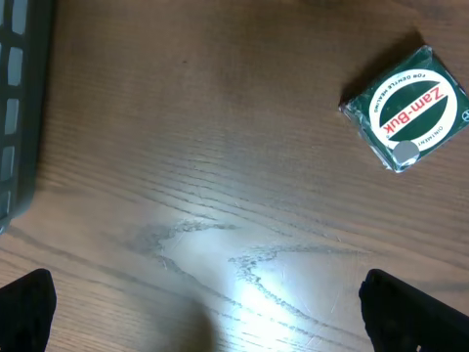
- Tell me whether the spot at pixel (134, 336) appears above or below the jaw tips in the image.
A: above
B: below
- B
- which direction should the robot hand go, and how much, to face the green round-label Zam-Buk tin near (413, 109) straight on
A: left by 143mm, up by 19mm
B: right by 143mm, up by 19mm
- B
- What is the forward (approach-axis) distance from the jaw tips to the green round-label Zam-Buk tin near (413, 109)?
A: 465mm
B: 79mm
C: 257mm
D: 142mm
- D
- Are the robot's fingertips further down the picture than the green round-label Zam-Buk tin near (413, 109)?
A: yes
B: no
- A
